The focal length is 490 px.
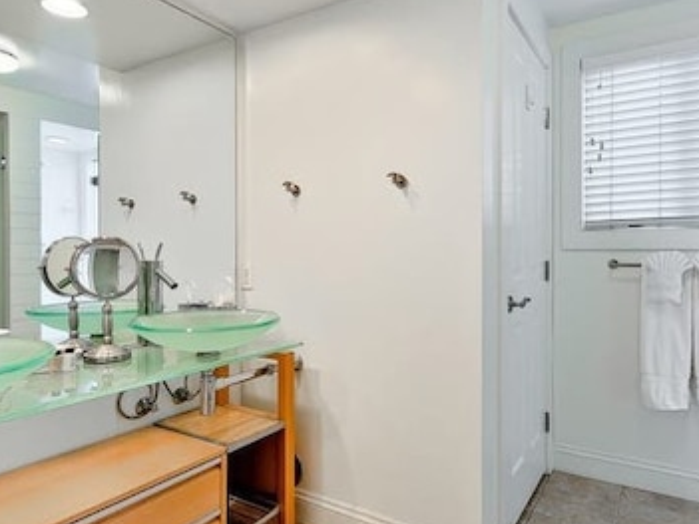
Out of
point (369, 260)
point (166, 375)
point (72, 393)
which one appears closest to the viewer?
point (72, 393)

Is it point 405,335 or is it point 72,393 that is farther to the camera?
point 405,335

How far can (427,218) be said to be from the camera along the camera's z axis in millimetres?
1731

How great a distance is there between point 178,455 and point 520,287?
144 centimetres

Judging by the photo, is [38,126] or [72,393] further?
[38,126]

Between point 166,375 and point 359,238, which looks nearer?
point 166,375

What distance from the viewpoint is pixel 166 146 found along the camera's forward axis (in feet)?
6.84

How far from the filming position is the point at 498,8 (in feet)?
5.74

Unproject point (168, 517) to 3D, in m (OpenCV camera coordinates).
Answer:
(-0.52, 0.74, 1.44)

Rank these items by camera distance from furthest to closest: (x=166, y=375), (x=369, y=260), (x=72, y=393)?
1. (x=369, y=260)
2. (x=166, y=375)
3. (x=72, y=393)

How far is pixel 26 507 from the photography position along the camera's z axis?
4.14ft

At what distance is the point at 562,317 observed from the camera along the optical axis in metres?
2.51

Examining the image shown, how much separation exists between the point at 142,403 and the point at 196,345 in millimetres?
448

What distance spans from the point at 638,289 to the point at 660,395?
49 centimetres

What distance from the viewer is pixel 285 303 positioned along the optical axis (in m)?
2.09

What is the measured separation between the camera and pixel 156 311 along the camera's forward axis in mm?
1956

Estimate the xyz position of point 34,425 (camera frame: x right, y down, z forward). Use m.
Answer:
(-0.96, 0.50, 1.54)

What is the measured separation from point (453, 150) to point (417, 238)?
1.07 feet

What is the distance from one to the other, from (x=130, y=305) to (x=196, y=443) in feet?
2.21

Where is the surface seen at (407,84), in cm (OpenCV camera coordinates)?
(21, -63, 177)

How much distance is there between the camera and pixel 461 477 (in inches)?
66.2

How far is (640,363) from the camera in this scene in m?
2.28

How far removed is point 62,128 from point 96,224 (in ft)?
1.13
